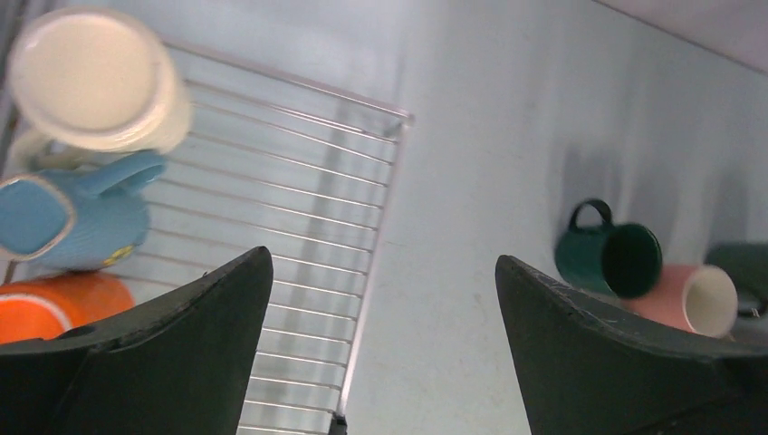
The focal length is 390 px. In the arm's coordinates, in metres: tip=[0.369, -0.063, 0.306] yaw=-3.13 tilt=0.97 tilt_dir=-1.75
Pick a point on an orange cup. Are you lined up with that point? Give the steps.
Orange cup: pixel (49, 305)
Spot straight below the gripper: (317, 251)
Offset right in the picture ≈ -0.190 m
Offset up in the picture ≈ -0.032 m
Picture right, in the arm's axes = (cos(yaw), sin(yaw)) = (cos(-3.13), sin(-3.13)) = (-1.000, -0.012)
Picture up, in the arm's axes = (-sin(yaw), cos(yaw)) = (0.012, -1.000)
Move = offset right * picture right + offset up * picture up = -0.190 * (-1.000, -0.012) + (-0.032) * (0.012, -1.000) = (0.190, 0.034) m
Goal = tip + move = (0.369, -0.063) + (0.190, 0.034) = (0.559, -0.029) m
Length of the move = sqrt(0.190^2 + 0.034^2) = 0.193 m
Lined up (within 0.02 m)? 0.193 >= 0.02, so no
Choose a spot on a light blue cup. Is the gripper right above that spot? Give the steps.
Light blue cup: pixel (72, 215)
Spot straight below the gripper: (317, 251)
Offset right in the picture ≈ -0.170 m
Offset up in the picture ≈ 0.029 m
Picture right, in the arm's axes = (cos(yaw), sin(yaw)) = (cos(-3.13), sin(-3.13)) = (-1.000, -0.012)
Picture up, in the arm's axes = (-sin(yaw), cos(yaw)) = (0.012, -1.000)
Move = offset right * picture right + offset up * picture up = -0.170 * (-1.000, -0.012) + 0.029 * (0.012, -1.000) = (0.170, -0.027) m
Goal = tip + move = (0.369, -0.063) + (0.170, -0.027) = (0.539, -0.090) m
Length of the move = sqrt(0.170^2 + (-0.027)^2) = 0.172 m
Lined up (within 0.02 m)? 0.172 >= 0.02, so no
